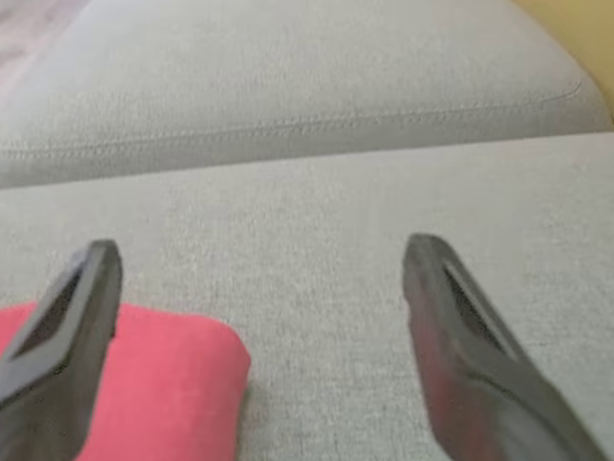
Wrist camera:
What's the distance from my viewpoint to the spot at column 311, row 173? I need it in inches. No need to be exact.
~16 in
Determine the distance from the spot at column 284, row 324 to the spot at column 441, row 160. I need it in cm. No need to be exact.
~18 cm
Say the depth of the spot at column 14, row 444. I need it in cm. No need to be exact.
~7 cm
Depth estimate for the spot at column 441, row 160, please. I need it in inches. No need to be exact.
~16 in
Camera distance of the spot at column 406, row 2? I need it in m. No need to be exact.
~0.73 m
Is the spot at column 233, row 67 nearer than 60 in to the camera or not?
yes
